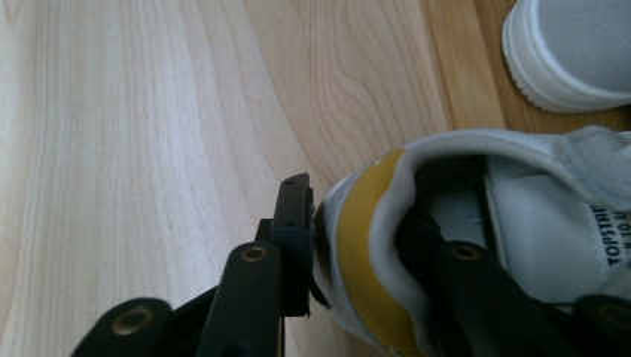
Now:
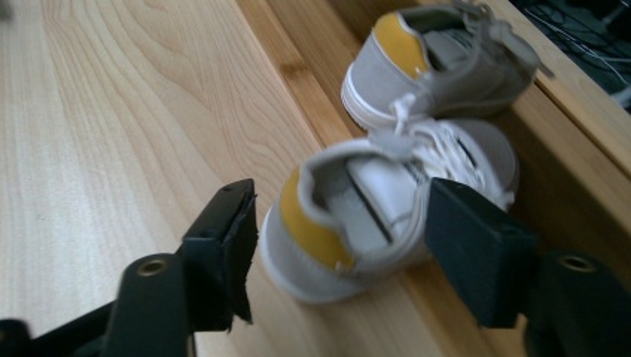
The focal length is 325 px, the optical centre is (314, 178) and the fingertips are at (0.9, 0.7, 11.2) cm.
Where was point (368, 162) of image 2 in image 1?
[524, 177]
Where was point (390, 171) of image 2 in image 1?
[560, 208]
